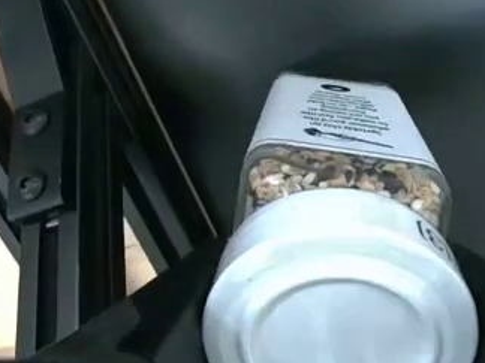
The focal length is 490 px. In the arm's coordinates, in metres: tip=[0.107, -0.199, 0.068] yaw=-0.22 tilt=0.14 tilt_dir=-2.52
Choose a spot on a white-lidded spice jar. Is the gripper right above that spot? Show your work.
White-lidded spice jar: at (342, 272)
Spot straight below the gripper: (327, 258)
Offset right in the image ≈ 0.002 m
Offset up in the image ≈ 0.019 m, ignoring height (the point only appears below the landing spot because of the viewpoint)
Image right, in the arm's axes = (cos(yaw), sin(yaw)) = (cos(-0.22), sin(-0.22)) = (0.976, -0.218)
Image up, in the arm's axes = (-sin(yaw), cos(yaw)) = (0.218, 0.976)
Move = offset right * image right + offset up * image up = 0.002 * (0.976, -0.218) + 0.019 * (0.218, 0.976) = (0.006, 0.018) m
New position = tip + move = (0.107, -0.199) + (0.006, 0.018) = (0.113, -0.181) m
Distance to move = sqrt(0.006^2 + 0.018^2) = 0.019 m
Lined up (within 0.02 m)? 0.019 < 0.02, so yes
